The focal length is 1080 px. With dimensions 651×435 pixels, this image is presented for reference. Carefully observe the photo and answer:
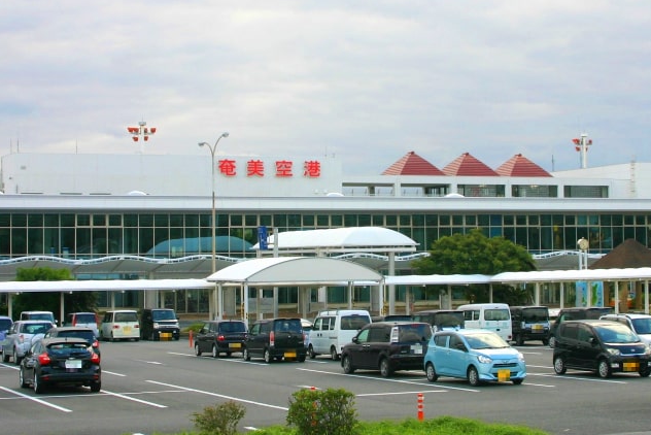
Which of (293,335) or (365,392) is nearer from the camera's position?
(365,392)

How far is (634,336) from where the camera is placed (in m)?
30.6

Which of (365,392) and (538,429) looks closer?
(538,429)

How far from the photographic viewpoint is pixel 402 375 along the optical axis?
32420 millimetres

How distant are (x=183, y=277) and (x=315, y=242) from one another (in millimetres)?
16154

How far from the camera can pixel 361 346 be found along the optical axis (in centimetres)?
3252

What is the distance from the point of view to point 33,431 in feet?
63.1

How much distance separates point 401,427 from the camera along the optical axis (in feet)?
53.5

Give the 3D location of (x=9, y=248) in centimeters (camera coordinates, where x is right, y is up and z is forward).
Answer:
(-2315, -231, 7947)

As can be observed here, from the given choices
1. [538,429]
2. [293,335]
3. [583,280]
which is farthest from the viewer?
[583,280]

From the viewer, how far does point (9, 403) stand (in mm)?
25125

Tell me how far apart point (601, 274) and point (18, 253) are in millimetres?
43274

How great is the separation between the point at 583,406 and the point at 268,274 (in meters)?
29.5

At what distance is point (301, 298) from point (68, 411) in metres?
41.5

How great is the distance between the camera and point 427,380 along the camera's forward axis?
30.0m

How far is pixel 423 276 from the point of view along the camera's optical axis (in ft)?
224

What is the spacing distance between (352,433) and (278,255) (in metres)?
54.5

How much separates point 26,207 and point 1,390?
52.6 metres

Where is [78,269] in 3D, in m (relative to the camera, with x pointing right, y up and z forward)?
(-17.89, -3.78, 78.56)

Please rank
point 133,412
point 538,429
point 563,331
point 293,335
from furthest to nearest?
point 293,335 → point 563,331 → point 133,412 → point 538,429

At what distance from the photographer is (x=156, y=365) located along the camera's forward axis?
3895 cm

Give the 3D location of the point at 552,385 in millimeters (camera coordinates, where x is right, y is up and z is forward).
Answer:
(5964, -4396, 28349)

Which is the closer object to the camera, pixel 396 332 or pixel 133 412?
pixel 133 412
